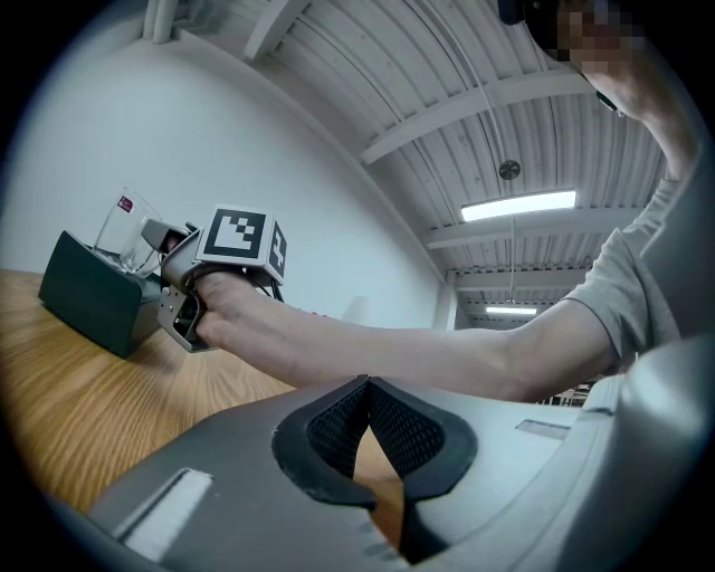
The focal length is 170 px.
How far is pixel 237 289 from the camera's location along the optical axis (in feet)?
0.419

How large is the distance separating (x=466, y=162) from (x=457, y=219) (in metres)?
0.951

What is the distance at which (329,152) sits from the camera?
4.832ft

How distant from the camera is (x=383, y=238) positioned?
2.057 m

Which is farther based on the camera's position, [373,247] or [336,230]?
[373,247]

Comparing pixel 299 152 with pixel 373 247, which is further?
pixel 373 247

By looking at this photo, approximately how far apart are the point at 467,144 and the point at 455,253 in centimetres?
204.8

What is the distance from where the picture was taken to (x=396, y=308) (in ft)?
7.354

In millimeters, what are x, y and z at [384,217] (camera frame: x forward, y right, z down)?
(2085, 331, -905)

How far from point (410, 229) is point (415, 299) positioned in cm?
108.2

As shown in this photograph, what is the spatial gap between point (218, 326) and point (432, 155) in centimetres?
234.1

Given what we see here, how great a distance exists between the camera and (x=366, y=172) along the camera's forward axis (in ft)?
5.546

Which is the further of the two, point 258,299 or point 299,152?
point 299,152

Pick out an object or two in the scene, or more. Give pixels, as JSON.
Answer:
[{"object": "box", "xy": [96, 304]}, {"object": "glass cup", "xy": [127, 229]}]

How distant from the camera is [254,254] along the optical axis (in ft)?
0.449

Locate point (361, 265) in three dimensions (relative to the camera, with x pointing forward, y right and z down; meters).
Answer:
(1.799, 0.022, -0.231)

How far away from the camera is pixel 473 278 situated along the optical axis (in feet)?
10.750

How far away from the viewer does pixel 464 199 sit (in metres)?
1.944
